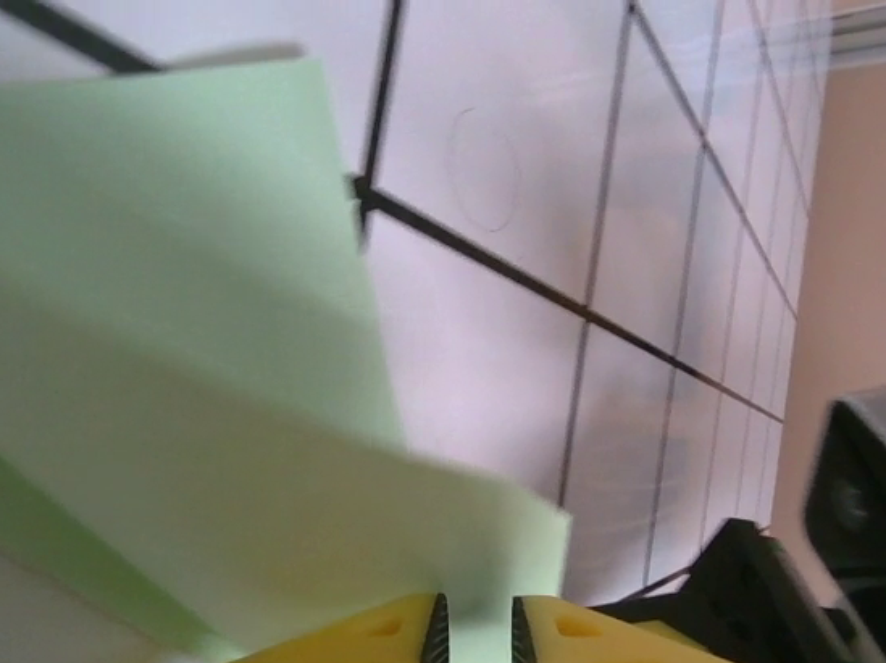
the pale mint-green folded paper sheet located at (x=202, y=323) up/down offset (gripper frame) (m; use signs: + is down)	-0.042
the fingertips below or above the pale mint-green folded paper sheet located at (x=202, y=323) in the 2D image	below
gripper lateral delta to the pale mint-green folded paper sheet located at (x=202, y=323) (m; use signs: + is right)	-0.038
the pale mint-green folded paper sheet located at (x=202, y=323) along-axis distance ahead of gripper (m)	0.012
